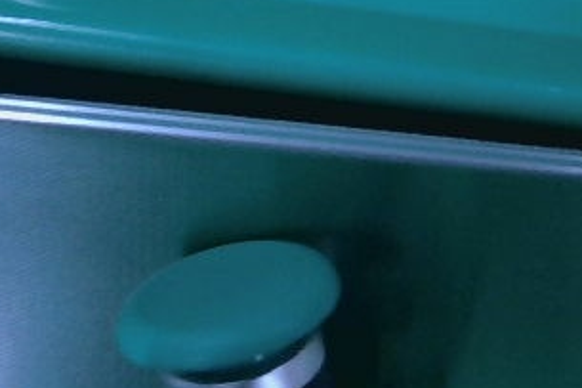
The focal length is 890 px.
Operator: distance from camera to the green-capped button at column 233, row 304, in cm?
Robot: Close to 15.2 centimeters.
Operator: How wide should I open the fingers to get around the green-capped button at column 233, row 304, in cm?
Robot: About 3.9 centimeters across.
